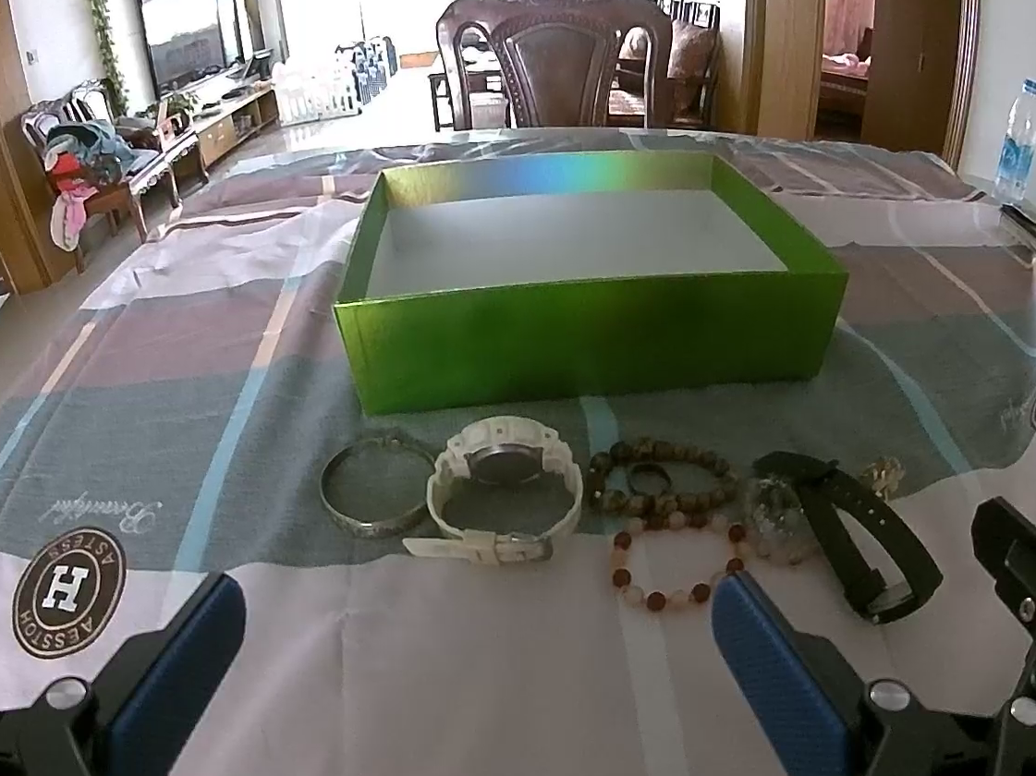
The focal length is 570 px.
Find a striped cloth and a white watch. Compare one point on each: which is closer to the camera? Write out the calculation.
Striped cloth: pixel (442, 771), depth ≈ 17.0 cm
White watch: pixel (504, 450), depth ≈ 24.7 cm
Comparison: 17.0 < 24.7
Answer: striped cloth
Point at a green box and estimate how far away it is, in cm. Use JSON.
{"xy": [678, 304], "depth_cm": 26.5}
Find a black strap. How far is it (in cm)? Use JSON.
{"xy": [827, 491], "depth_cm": 21.1}
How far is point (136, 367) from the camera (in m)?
0.368
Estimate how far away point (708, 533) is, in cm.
23.5
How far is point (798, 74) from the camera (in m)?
1.728
